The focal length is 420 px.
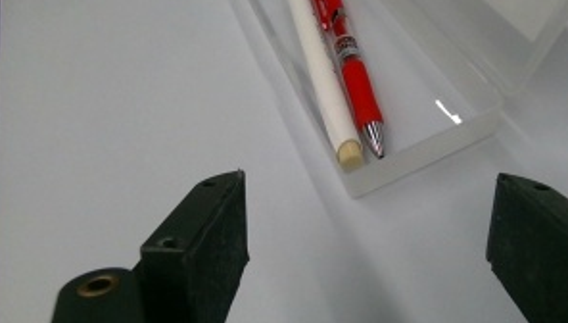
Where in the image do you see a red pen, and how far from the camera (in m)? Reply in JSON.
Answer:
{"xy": [344, 54], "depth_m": 0.203}

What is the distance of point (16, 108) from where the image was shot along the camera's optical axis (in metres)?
0.277

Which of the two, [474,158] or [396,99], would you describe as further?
[396,99]

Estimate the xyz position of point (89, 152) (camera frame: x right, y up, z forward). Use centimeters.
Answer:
(-10.4, 0.5, 23.5)

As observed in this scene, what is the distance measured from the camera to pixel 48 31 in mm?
319

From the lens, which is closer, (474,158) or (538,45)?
(538,45)

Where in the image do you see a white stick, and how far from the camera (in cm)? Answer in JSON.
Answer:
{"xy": [319, 64], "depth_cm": 20.4}

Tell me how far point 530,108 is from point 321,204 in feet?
0.327

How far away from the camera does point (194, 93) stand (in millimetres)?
237

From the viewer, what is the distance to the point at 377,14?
23.0 centimetres

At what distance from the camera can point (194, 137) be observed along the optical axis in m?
0.219

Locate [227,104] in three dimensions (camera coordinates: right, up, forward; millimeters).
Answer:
(-29, 30, 225)

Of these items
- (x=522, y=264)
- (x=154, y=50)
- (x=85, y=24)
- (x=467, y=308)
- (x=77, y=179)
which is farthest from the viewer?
(x=85, y=24)

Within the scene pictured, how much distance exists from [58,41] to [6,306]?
0.188 meters

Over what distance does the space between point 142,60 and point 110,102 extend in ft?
0.112

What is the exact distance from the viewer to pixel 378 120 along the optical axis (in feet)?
0.584

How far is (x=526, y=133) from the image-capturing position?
0.541 ft

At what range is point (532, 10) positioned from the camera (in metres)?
0.141

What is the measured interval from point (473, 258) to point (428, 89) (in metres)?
0.084
